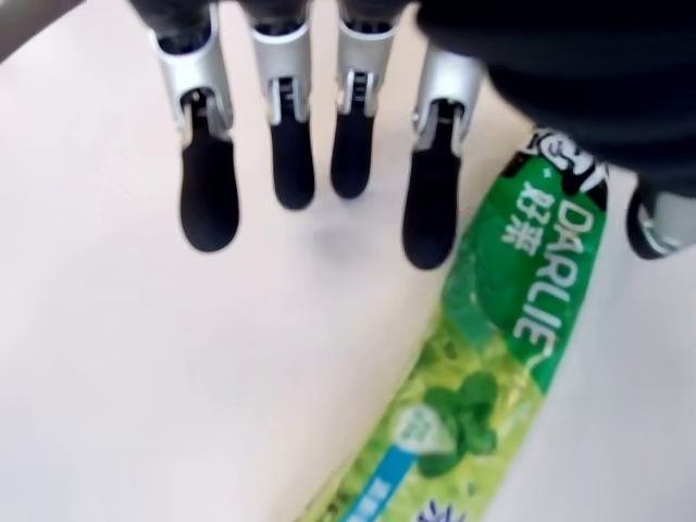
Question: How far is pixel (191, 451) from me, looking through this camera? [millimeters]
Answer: ~134mm

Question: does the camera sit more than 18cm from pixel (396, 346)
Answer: no

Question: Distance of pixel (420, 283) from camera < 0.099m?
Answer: no

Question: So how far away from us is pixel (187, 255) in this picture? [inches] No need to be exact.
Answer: ~6in

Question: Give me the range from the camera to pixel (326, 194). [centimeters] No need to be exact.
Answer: ~16cm

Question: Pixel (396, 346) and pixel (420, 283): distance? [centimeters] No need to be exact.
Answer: ~2cm

